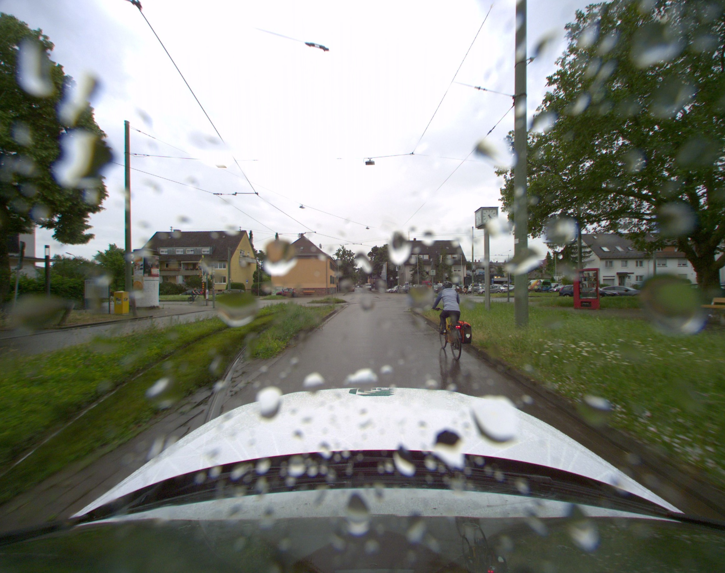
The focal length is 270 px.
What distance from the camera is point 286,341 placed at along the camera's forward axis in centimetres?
709

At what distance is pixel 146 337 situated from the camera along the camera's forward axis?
6.83 meters

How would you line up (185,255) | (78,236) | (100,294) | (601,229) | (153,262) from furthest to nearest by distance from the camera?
(185,255)
(601,229)
(153,262)
(100,294)
(78,236)

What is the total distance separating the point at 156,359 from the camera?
5.65 metres

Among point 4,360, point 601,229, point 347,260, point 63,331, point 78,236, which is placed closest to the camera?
point 4,360

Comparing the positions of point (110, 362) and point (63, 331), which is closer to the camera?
point (110, 362)

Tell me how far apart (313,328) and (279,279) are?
40725mm

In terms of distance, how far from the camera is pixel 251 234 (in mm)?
79946

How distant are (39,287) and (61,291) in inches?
41.9

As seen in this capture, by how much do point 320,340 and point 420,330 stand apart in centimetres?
360

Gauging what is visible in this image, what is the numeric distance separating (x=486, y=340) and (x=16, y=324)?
16.8 m

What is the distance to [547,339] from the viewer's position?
193 inches

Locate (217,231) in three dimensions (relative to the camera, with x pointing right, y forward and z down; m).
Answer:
(-31.78, 57.46, -11.21)

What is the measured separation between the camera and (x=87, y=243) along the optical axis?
14023mm

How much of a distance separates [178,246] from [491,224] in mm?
58464

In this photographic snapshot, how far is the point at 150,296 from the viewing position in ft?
61.1

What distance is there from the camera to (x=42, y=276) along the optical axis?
1680 cm

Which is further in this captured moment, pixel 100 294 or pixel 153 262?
pixel 153 262

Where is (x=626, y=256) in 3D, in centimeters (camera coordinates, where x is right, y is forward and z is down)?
(4891, 5133, -520)

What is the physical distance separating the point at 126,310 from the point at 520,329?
19.2 m

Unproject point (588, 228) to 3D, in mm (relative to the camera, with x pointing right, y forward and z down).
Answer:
(16089, 19709, -4059)

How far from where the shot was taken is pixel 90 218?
1383 centimetres
